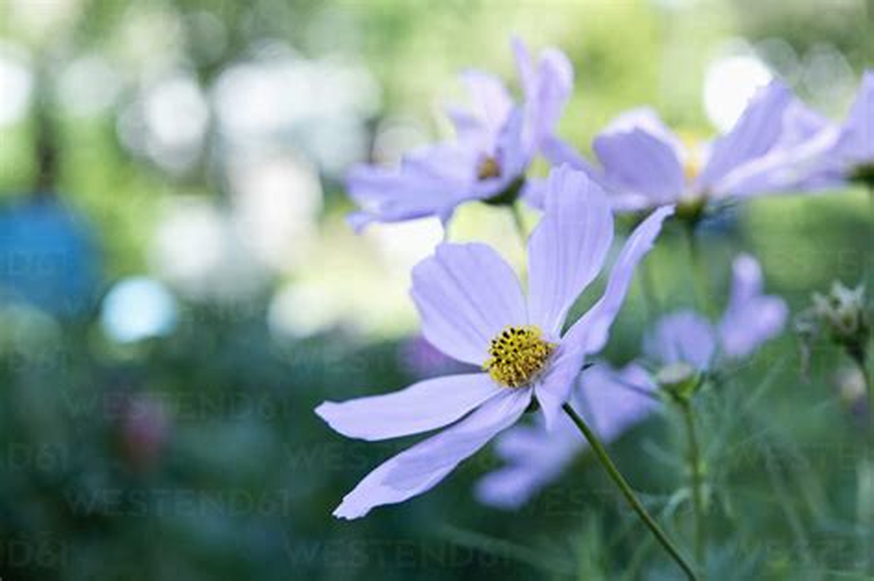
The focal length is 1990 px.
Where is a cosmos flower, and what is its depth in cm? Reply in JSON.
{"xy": [496, 342], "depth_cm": 34.1}
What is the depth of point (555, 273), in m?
0.329
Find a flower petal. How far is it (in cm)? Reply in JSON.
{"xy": [434, 456], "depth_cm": 30.1}
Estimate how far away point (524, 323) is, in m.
0.347
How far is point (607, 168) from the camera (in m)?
0.388
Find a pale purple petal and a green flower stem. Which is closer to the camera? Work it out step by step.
Pale purple petal: pixel (596, 320), depth ≈ 29.8 cm
Green flower stem: pixel (696, 480), depth ≈ 34.8 cm
Comparison: 29.8 < 34.8
Closer to the camera: pale purple petal
